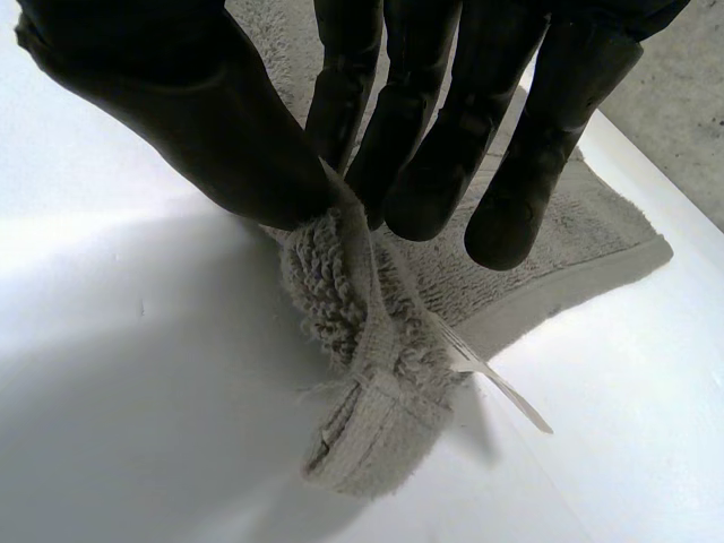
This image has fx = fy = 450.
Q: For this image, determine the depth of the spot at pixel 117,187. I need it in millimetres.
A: 150 mm.
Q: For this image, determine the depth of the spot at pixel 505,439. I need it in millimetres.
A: 158 mm.
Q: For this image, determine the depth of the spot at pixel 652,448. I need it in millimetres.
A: 194 mm.
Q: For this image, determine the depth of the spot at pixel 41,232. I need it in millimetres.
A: 131 mm.
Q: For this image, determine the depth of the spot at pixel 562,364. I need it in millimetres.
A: 201 mm.
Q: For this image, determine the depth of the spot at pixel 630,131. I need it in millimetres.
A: 584 mm.
